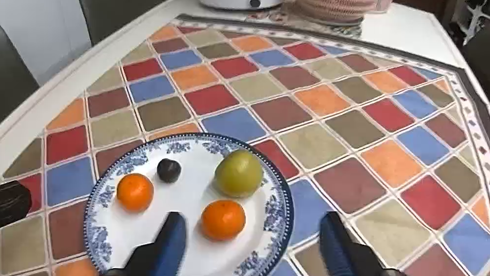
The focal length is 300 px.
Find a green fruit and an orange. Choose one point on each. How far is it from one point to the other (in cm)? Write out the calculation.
Green fruit: pixel (238, 174), depth ≈ 29.4 cm
Orange: pixel (222, 216), depth ≈ 26.6 cm
Offset in the image plane ≈ 3.7 cm
Depth offset = 29.4 − 26.6 = 2.8 cm
Straight-line distance = √(offset in the image plane² + depth offset²) = √(3.7² + 2.8²) = 4.6 cm
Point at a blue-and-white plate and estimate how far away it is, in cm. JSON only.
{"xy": [217, 274], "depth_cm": 25.1}
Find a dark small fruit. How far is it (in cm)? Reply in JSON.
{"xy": [167, 170], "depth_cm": 32.1}
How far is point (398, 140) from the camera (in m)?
0.399
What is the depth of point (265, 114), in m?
0.431
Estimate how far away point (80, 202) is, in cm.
30.6
